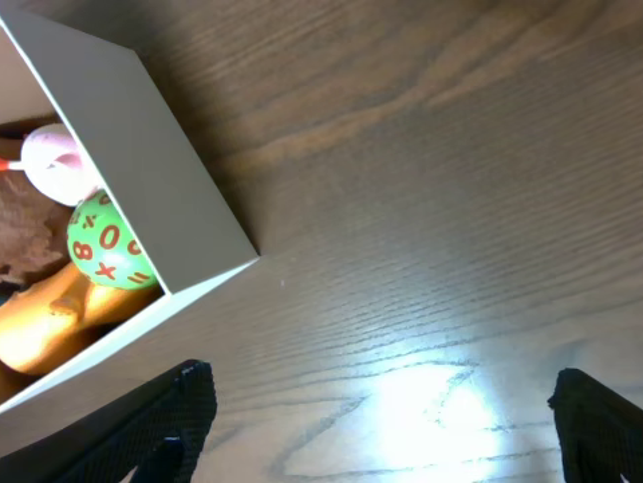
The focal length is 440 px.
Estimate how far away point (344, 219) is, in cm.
31.0
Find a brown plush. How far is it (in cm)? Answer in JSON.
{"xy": [11, 222], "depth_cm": 29.3}
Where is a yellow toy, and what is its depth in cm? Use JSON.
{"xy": [38, 324], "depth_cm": 29.3}
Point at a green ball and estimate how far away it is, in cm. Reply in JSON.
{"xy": [106, 254], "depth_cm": 25.5}
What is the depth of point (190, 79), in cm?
31.9
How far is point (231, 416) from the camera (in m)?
0.35
